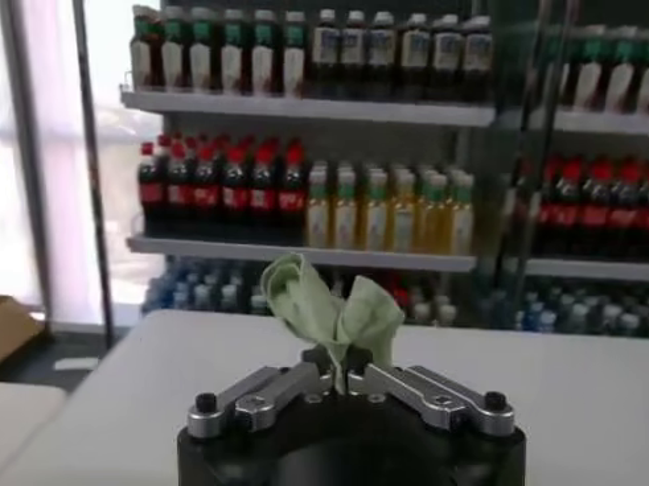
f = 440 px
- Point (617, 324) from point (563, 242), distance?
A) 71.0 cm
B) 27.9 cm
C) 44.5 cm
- B) 27.9 cm
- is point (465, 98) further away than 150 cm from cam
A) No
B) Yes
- A) No
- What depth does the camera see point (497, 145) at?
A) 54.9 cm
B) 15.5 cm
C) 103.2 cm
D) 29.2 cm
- C) 103.2 cm
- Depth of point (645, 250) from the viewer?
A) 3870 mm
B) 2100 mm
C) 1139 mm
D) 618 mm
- C) 1139 mm
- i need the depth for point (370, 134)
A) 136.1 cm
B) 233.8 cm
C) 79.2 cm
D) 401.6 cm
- A) 136.1 cm
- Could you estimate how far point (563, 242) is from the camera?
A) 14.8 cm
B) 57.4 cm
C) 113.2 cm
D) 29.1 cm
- C) 113.2 cm
